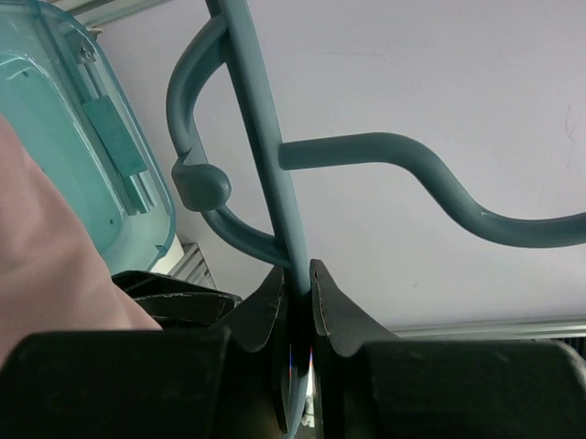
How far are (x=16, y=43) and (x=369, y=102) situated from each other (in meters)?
0.502

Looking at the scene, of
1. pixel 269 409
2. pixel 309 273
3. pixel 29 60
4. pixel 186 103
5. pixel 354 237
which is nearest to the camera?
pixel 269 409

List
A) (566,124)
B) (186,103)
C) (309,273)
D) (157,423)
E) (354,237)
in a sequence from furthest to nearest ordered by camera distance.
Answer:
(354,237) → (566,124) → (309,273) → (186,103) → (157,423)

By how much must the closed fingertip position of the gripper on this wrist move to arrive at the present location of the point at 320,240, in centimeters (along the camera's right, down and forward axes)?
(4.7, 2.2, 59.4)

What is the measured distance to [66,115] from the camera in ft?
1.737

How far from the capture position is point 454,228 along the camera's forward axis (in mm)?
678

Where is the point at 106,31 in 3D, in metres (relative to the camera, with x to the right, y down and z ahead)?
(-0.336, -0.332, 0.622)

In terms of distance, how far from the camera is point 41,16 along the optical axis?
42.6cm

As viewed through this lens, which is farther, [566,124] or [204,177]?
[566,124]

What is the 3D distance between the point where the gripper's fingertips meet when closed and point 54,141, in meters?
0.517

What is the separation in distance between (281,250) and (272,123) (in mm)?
35

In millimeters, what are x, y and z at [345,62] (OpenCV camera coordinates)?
(77, -254, 575)

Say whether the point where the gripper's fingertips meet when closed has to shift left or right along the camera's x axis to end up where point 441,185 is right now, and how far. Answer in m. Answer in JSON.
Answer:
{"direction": "right", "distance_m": 0.034}

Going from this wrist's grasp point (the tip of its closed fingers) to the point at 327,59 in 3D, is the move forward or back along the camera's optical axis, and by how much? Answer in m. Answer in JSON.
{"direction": "forward", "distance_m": 0.429}

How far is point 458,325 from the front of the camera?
0.771 metres

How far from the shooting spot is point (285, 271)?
4.22 inches

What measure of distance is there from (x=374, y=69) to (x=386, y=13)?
0.261 feet

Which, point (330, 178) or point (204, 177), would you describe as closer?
point (204, 177)

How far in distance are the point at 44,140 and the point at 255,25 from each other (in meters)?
0.359

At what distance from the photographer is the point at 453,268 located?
2.363 ft

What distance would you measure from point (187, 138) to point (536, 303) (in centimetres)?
83.9

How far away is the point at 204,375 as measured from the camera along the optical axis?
0.032 m

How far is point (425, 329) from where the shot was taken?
0.791 m

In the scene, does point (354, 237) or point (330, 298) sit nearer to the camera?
point (330, 298)

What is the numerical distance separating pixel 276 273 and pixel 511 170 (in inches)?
24.58

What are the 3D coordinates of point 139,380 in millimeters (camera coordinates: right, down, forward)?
(-14, 14, 32)

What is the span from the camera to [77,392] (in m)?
0.031
